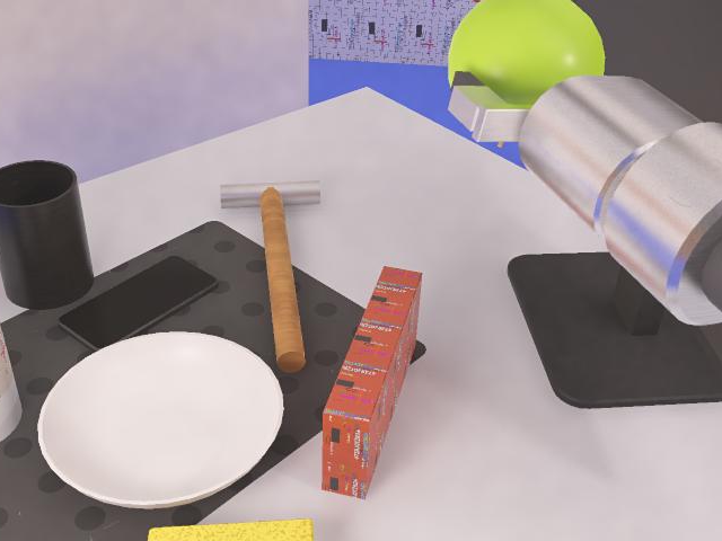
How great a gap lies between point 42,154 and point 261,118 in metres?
0.345

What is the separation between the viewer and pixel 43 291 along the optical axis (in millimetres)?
842

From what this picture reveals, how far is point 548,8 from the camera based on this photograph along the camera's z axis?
1.397 ft

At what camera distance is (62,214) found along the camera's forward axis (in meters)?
0.812

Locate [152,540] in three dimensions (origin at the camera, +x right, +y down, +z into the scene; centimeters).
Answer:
(-14.0, 18.2, 61.0)

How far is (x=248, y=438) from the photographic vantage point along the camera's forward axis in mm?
714

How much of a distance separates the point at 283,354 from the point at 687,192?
1.644 ft

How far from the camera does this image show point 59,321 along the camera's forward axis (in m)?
0.829

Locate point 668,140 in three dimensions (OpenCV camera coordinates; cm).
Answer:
(11.8, -5.0, 34.4)

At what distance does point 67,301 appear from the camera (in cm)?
85.9

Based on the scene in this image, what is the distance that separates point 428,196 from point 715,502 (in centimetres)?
48.0

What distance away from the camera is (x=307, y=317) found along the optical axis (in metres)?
0.859

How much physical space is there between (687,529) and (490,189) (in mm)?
493

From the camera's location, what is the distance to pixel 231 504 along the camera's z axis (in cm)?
67.9

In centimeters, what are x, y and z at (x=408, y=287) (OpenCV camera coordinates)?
(4.0, 1.5, 76.2)

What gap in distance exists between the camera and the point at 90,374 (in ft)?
2.430

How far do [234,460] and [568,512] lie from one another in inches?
10.18
